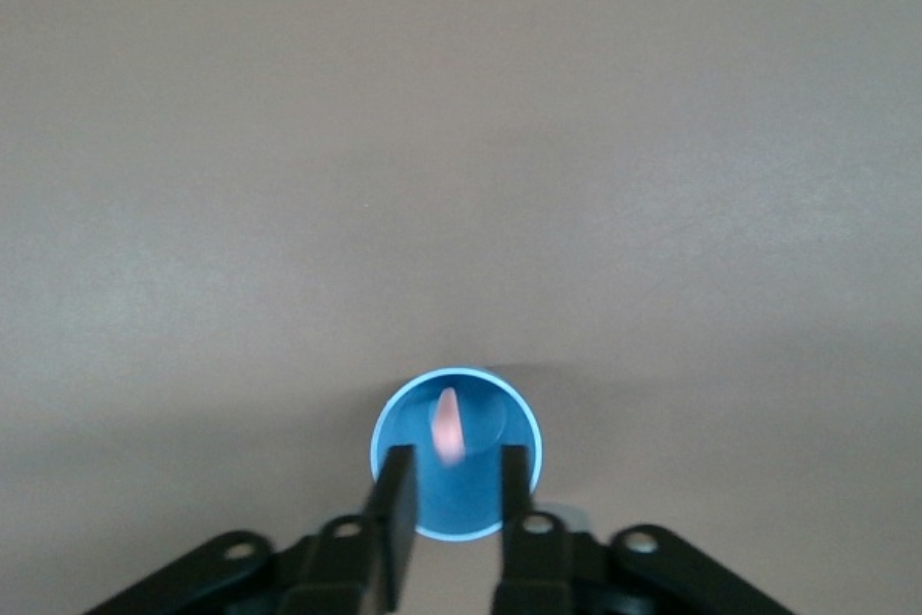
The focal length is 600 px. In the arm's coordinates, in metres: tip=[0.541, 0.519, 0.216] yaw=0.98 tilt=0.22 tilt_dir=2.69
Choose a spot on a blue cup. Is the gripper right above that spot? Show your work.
Blue cup: at (458, 508)
Spot straight below the gripper: (486, 391)
Offset right in the picture ≈ -0.013 m
Offset up in the picture ≈ -0.054 m
Picture right, in the arm's axes = (cos(yaw), sin(yaw)) = (cos(0.98), sin(0.98)) = (0.557, 0.830)
Picture up, in the arm's axes = (-sin(yaw), cos(yaw)) = (-0.830, 0.557)
Move = offset right · picture right + offset up · picture up = -0.013 · (0.557, 0.830) + (-0.054) · (-0.830, 0.557) = (0.038, -0.041) m
Goal = tip + move = (0.541, 0.519) + (0.038, -0.041) = (0.579, 0.478) m
Distance to move = √(0.038² + (-0.041)²) = 0.056 m
Lined up (within 0.02 m)? 0.056 ≥ 0.02, so no
